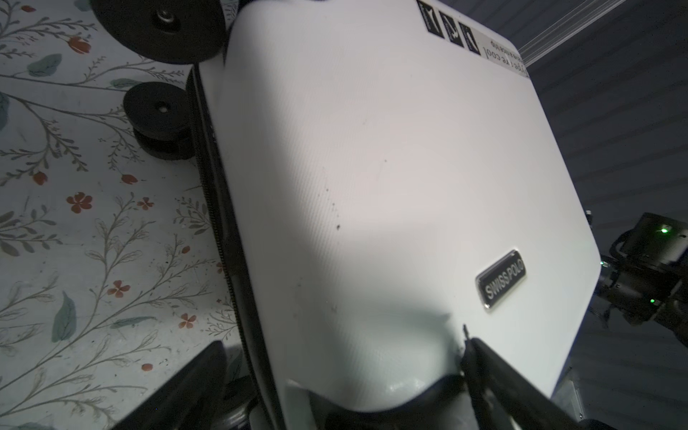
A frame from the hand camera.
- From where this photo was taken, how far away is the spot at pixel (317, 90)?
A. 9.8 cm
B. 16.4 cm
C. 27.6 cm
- A
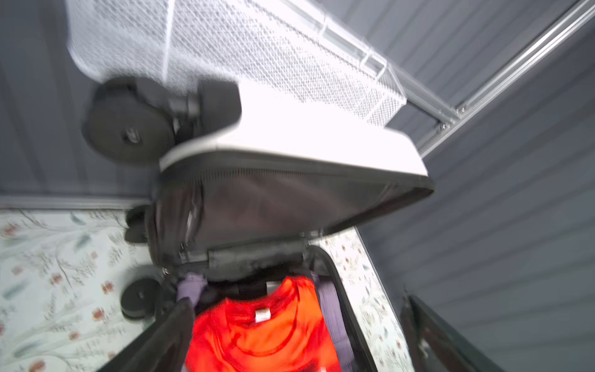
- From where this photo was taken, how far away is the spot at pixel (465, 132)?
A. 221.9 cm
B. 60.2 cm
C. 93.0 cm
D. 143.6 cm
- B
